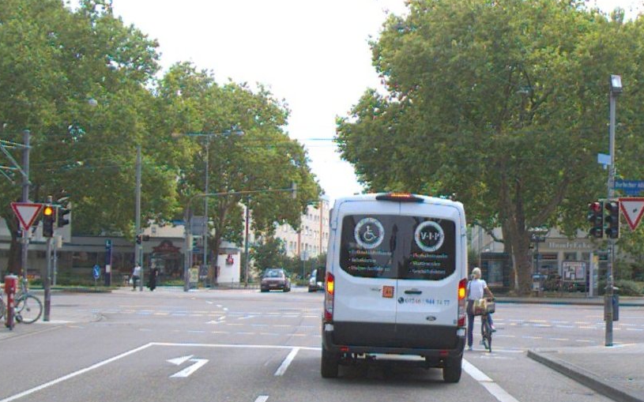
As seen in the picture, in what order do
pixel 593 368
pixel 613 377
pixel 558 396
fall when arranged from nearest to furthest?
pixel 558 396, pixel 613 377, pixel 593 368

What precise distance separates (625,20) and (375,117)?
15.8m

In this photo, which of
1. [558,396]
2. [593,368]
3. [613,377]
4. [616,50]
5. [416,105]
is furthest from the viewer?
[416,105]

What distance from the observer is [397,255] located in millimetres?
17377

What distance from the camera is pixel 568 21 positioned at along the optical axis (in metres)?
70.7

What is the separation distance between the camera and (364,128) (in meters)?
72.8

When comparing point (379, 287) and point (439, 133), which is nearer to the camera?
point (379, 287)

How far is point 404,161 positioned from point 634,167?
15233 millimetres

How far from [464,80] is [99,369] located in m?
50.4

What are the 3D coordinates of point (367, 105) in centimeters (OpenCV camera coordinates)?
(273, -538, 7579)

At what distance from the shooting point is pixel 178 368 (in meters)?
20.3

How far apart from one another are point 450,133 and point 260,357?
4872cm

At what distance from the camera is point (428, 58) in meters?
70.0

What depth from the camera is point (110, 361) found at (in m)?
22.6

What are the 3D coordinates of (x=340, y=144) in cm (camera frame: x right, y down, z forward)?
(110, -316, 7462)

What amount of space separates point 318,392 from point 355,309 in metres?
1.67

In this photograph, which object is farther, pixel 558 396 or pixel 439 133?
pixel 439 133

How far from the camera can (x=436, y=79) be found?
69.7 m

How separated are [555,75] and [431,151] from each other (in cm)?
787

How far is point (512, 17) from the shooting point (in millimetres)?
71102

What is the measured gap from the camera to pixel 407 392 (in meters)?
16.3

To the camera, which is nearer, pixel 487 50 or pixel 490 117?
pixel 487 50

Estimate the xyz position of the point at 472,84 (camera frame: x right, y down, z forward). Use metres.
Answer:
(8.15, -6.05, 69.20)
